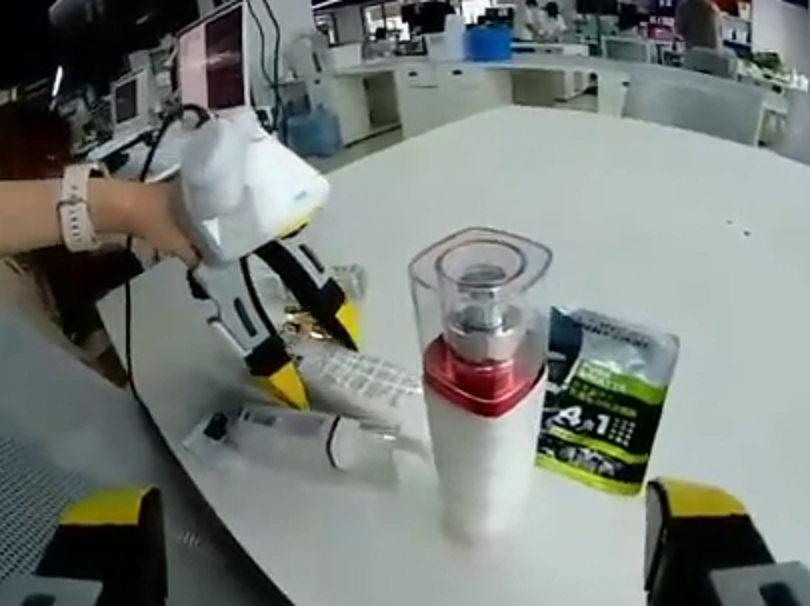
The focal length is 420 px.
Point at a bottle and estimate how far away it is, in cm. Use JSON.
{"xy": [481, 325], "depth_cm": 12.8}
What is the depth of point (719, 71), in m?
2.332
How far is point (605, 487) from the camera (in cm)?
21.3
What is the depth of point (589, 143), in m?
0.748
